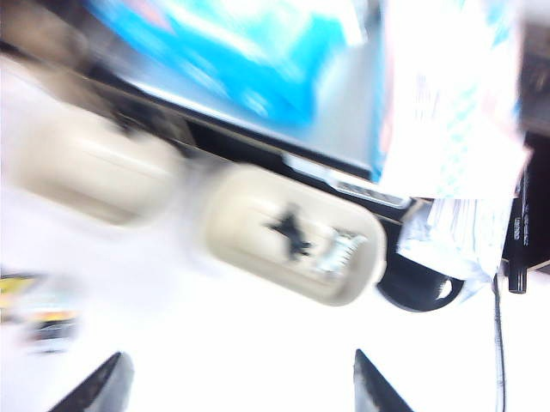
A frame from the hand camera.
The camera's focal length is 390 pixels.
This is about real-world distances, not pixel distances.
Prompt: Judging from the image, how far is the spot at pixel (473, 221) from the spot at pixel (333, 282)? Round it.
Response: roughly 0.15m

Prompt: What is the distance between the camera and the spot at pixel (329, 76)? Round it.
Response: roughly 0.36m

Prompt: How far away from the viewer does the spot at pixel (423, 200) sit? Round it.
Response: roughly 0.35m

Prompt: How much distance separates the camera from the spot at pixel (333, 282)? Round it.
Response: roughly 0.42m

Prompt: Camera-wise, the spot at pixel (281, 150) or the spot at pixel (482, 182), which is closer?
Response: the spot at pixel (482, 182)

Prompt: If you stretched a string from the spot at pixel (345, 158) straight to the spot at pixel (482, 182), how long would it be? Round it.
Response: roughly 0.11m

